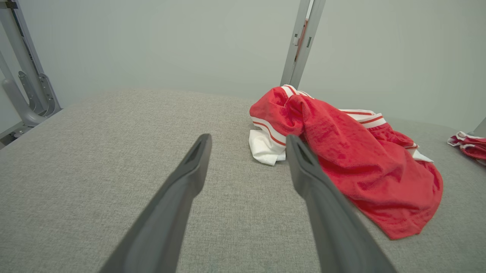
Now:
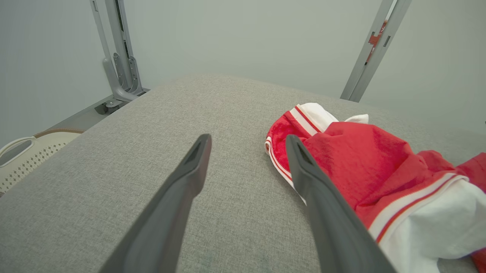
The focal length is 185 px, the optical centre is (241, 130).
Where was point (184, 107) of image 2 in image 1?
[85, 134]
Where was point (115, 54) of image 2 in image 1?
[21, 72]
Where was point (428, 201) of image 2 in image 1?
hidden
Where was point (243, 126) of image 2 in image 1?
[157, 149]
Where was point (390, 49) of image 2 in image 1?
[312, 50]
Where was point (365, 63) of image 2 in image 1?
[293, 65]
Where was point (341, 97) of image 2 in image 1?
hidden
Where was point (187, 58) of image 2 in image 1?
[111, 71]
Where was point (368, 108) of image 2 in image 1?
hidden
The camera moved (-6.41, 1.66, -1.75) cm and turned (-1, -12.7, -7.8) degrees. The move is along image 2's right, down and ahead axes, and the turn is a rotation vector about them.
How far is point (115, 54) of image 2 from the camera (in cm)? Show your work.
Match in image 1: (21, 72)
Lens distortion: too large to triangulate
Estimated depth ~ 82.5 cm
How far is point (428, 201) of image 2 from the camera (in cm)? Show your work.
Match in image 1: hidden, so can't triangulate
Estimated depth ~ 13.9 cm
